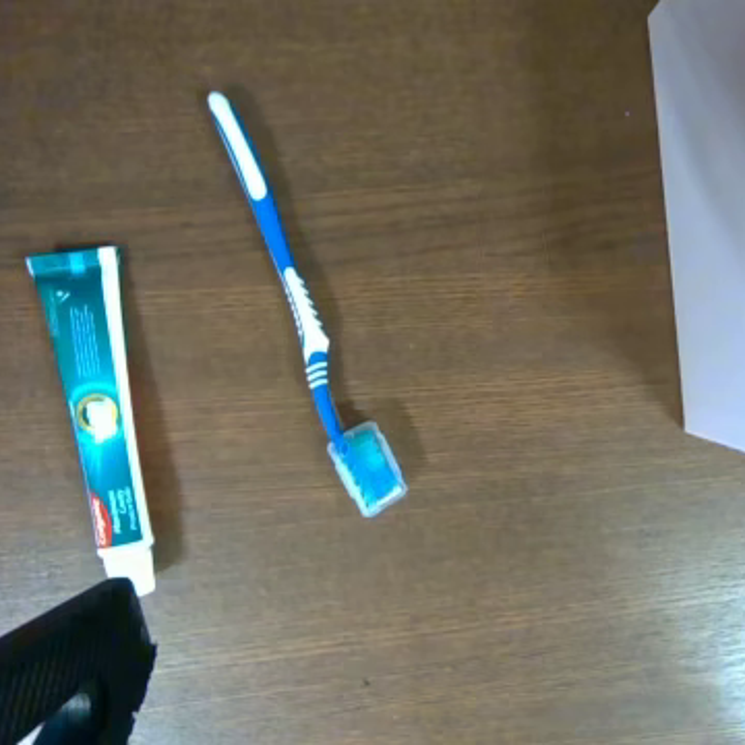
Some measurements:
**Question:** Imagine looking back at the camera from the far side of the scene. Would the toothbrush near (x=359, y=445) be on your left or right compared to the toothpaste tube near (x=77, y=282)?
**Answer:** left

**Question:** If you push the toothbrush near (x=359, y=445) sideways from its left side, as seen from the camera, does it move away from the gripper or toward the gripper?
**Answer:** toward the gripper

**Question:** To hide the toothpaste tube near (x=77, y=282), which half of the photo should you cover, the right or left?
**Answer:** left

